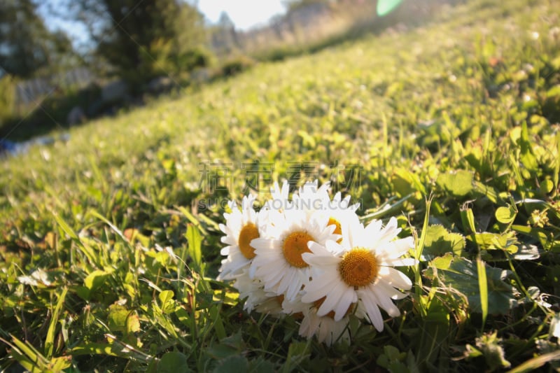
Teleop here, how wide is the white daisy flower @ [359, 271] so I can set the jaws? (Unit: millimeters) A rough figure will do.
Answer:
It's about 58 millimeters across.
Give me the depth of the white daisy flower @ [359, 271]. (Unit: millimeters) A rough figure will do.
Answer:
About 216 millimeters.
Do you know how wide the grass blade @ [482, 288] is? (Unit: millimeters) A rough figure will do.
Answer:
4 millimeters, roughly.
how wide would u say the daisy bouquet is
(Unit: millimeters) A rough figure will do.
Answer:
About 98 millimeters across.
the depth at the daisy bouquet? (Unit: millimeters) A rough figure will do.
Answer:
Approximately 214 millimeters.
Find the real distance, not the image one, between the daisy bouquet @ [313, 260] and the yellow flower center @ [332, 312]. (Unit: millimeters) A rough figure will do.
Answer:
~33 millimeters
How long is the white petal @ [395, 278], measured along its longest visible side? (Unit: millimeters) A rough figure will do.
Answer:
Around 17 millimeters, longest side.
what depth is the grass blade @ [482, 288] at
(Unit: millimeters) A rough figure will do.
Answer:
The grass blade @ [482, 288] sits about 206 millimeters away.
